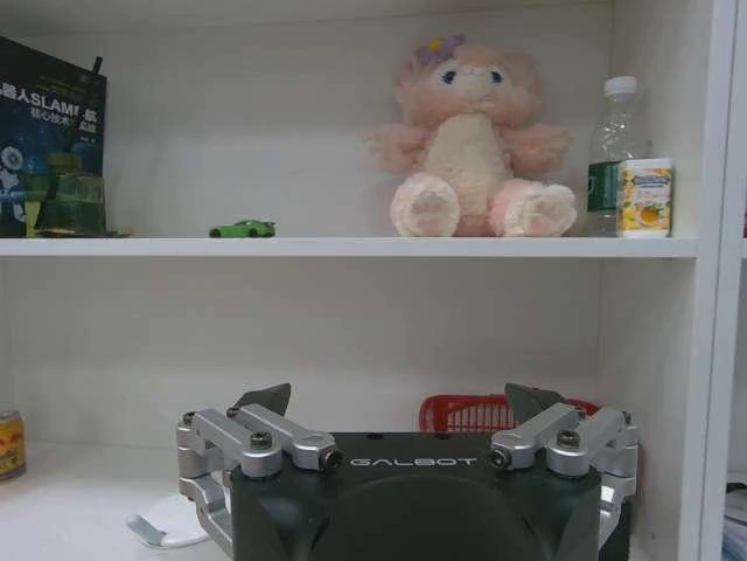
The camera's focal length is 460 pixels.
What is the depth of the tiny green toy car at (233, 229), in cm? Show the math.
Physical span ≈ 8.0 cm
Endpoints: (210, 229), (274, 229)
Span in pixels = 274 - 210 = 64 px
Depth = focal length × physical span / span in pixels = 460 × 8.0 / 64 = 57.5 cm
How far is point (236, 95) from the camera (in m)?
0.70
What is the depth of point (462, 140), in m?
0.55
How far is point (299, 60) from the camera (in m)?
0.68
